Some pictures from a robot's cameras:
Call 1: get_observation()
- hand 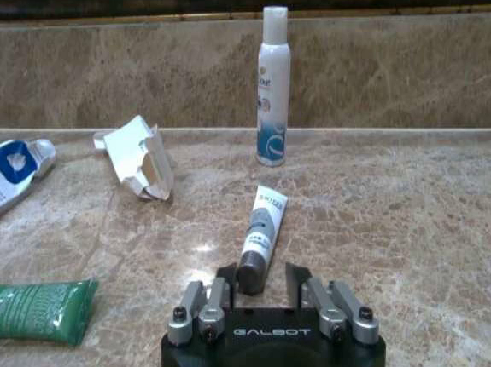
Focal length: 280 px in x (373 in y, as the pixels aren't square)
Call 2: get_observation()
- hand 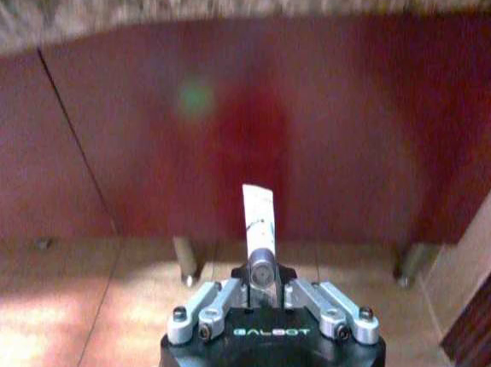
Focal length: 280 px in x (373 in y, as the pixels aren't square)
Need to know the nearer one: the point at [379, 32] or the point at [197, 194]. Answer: point at [379, 32]
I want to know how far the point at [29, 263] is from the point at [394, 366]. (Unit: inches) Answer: 42.4
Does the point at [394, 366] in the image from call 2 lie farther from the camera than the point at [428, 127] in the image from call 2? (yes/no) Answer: yes
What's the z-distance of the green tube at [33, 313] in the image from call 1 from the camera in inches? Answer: 7.4
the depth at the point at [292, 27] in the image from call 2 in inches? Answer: 15.6
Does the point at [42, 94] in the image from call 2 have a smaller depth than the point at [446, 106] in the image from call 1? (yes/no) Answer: no
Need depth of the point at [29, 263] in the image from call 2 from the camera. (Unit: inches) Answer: 34.7
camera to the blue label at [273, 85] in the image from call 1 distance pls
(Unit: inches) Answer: 12.6
